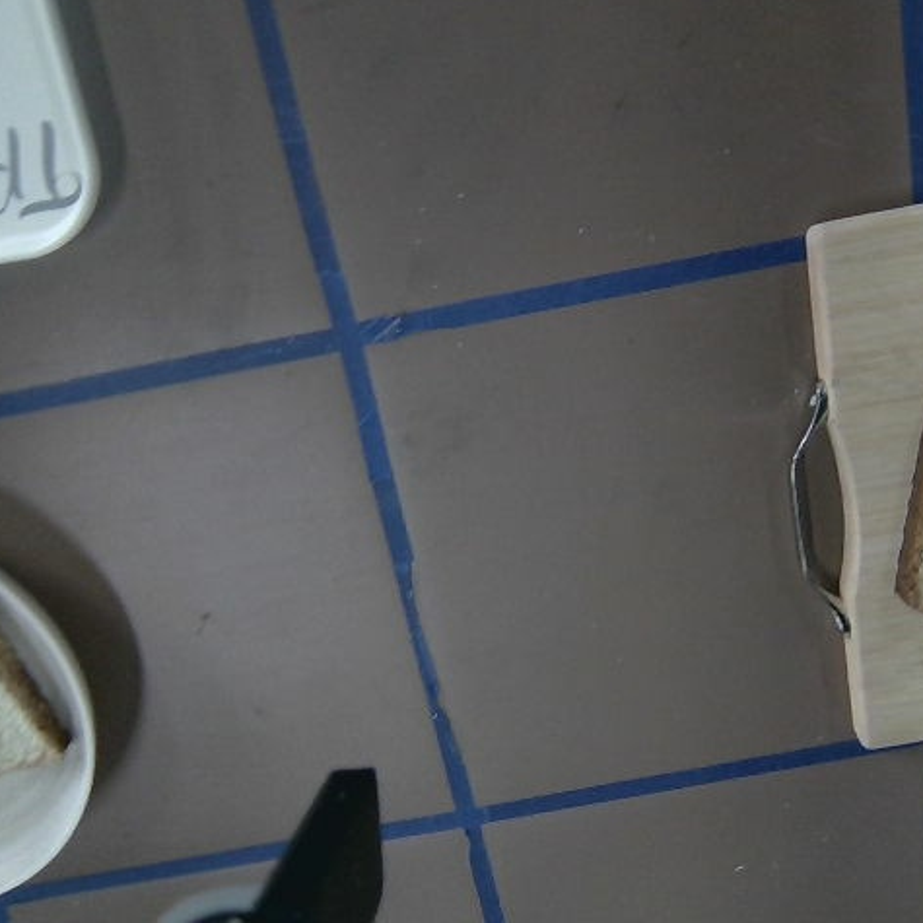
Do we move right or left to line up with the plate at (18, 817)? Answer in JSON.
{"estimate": "left"}
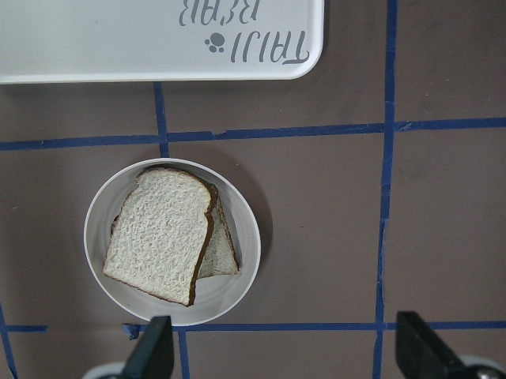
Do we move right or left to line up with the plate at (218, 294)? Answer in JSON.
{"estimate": "left"}
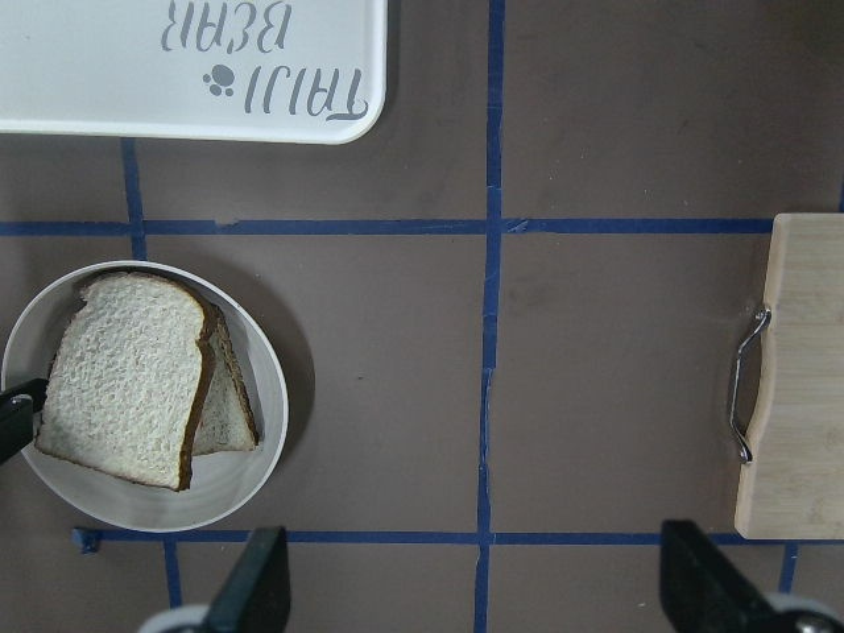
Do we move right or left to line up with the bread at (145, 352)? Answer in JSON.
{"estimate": "left"}
